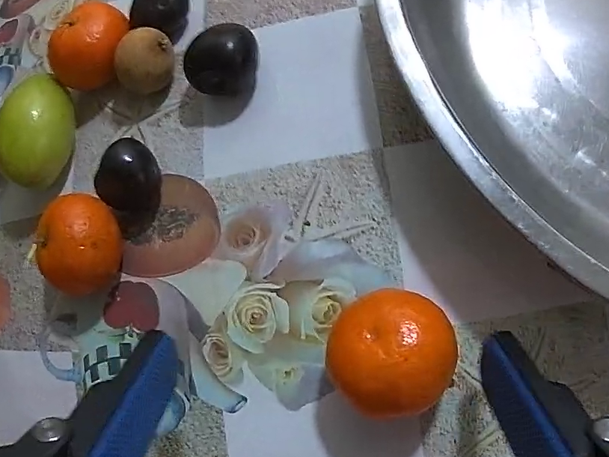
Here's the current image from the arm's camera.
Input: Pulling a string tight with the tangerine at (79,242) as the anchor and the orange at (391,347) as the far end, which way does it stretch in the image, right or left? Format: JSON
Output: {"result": "right"}
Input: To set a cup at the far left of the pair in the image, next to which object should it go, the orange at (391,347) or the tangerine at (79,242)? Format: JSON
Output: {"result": "the tangerine"}
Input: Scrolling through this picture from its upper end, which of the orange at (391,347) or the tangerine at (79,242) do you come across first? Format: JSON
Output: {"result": "the tangerine"}
